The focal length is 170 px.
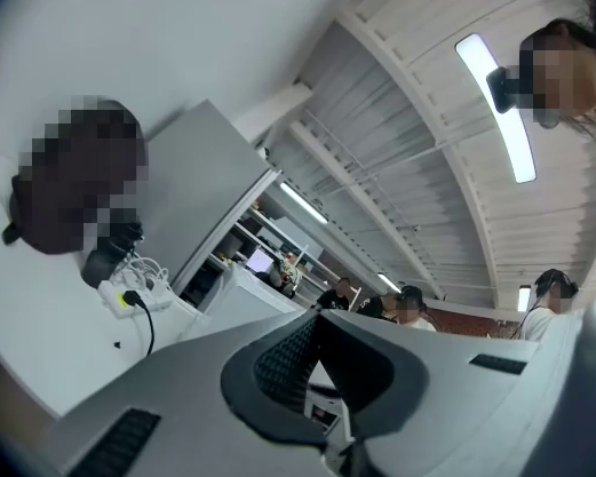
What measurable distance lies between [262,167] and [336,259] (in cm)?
424.7

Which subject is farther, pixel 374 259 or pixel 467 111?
pixel 374 259

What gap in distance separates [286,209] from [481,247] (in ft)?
13.179

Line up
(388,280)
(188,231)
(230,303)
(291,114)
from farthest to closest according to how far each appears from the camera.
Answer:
1. (388,280)
2. (291,114)
3. (188,231)
4. (230,303)

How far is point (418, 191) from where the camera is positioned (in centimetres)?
195.2

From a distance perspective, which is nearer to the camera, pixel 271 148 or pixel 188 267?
pixel 188 267

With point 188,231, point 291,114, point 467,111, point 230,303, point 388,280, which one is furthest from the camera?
point 388,280

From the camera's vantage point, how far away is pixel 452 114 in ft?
3.113

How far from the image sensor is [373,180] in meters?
2.304

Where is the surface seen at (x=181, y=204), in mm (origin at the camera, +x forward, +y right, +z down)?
(689, -514, -140)

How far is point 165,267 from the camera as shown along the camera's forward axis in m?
0.677

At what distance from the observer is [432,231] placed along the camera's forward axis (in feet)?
7.756

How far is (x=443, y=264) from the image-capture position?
2.850 meters

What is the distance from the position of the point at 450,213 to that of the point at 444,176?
66.1 cm

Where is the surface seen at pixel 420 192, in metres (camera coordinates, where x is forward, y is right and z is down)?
(1.936, 1.653, -0.606)

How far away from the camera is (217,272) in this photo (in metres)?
2.763

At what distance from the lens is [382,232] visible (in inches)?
130.72

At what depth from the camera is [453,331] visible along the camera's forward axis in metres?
2.939

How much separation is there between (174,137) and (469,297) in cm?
579.6

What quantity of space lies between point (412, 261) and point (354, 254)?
173.1 centimetres

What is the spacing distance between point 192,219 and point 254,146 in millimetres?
1308

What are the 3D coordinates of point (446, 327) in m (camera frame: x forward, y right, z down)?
(3.138, 3.570, 2.339)

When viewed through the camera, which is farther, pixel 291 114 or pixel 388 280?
pixel 388 280
